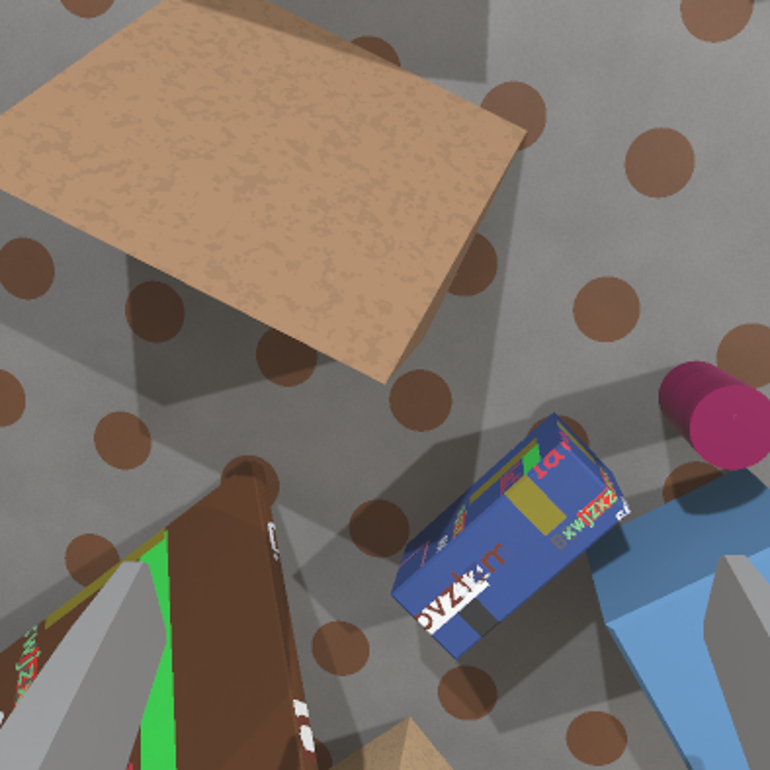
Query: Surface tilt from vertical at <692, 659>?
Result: approx. 90°
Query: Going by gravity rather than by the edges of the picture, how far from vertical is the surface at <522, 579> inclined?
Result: approx. 90°
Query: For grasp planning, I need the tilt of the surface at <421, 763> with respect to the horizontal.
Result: approx. 90°
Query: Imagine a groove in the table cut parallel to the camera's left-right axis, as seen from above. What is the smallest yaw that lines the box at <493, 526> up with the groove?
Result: approx. 45°
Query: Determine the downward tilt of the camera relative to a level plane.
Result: approx. 76°
